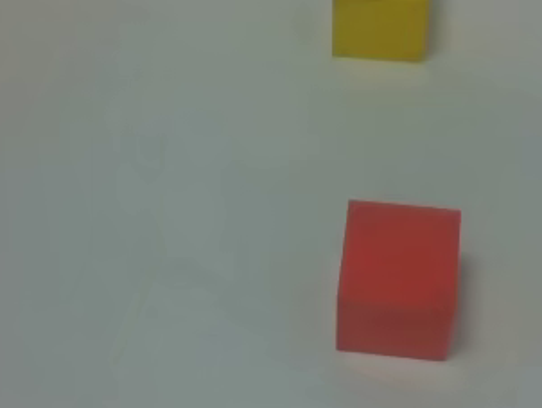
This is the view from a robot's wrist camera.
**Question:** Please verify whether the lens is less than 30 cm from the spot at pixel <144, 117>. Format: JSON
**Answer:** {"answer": false}

